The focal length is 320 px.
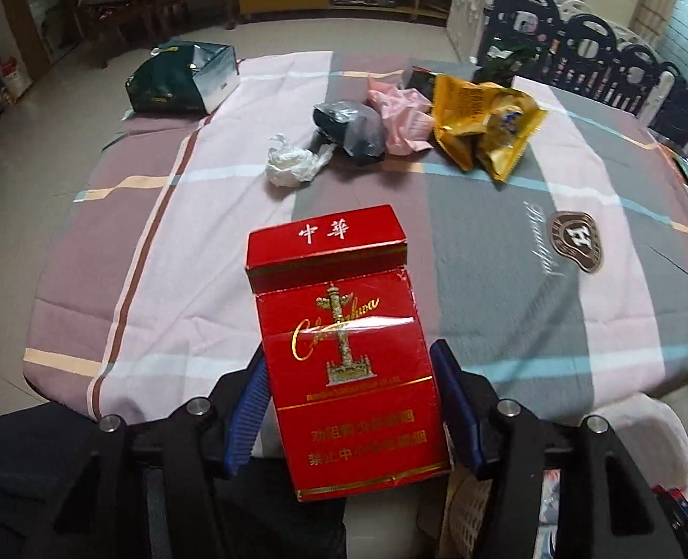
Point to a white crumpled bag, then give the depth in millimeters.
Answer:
[290,166], 269 millimeters

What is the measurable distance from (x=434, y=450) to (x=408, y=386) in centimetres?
2.4

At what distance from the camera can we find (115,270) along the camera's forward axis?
25.3cm

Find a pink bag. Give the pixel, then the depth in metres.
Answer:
[401, 117], 0.261 metres

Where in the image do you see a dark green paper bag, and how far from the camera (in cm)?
(181, 78), 31.2 cm

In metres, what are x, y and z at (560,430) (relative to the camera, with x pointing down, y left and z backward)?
(0.042, -0.058, -0.065)

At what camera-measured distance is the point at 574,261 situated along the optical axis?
262mm

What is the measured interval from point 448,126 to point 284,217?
21.1cm

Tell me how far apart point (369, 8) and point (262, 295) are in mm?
2355

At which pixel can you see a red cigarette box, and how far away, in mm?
[345,347], 102 mm

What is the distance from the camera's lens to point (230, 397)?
81mm

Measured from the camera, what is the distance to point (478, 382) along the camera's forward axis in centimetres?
8.6

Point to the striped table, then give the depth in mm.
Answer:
(495, 285), 251 mm

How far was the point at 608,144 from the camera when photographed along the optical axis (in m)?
0.368

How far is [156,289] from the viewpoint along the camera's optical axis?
24.6 cm

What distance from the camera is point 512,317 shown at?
23.8 centimetres

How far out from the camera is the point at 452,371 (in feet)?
0.306

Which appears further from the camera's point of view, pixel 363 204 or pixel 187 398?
pixel 363 204

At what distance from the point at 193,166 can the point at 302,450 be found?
12.72 inches

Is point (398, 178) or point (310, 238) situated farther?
point (398, 178)

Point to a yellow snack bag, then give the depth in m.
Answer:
(485, 130), 0.270 m

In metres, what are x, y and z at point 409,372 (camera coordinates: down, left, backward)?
(0.030, -0.021, -0.099)

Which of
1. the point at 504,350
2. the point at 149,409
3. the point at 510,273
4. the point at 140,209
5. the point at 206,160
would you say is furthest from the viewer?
the point at 206,160
